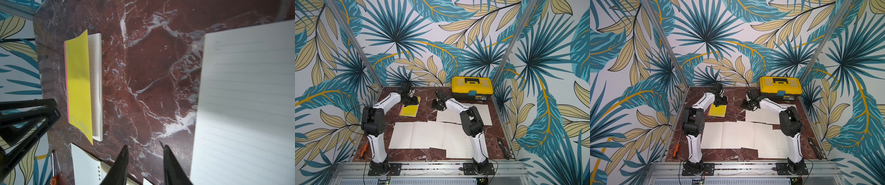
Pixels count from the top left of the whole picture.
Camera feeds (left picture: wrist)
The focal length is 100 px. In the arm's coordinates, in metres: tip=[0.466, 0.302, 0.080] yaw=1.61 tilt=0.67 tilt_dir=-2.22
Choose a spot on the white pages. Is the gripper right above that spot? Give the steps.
White pages: at (96, 80)
Spot straight below the gripper: (167, 127)
Offset right in the image ≈ -0.159 m
Offset up in the image ≈ 0.064 m
Image right, in the arm's axes = (cos(yaw), sin(yaw)) = (cos(1.61), sin(1.61)) = (-0.039, 0.999)
Image up, in the arm's axes = (-sin(yaw), cos(yaw)) = (-0.999, -0.039)
Move = offset right * image right + offset up * image up = -0.159 * (-0.039, 0.999) + 0.064 * (-0.999, -0.039) = (-0.058, -0.161) m
Goal = tip + move = (0.466, 0.302) + (-0.058, -0.161) = (0.408, 0.141) m
Length of the move = sqrt((-0.058)^2 + (-0.161)^2) = 0.171 m
Lined up (within 0.02 m)? 0.171 >= 0.02, so no
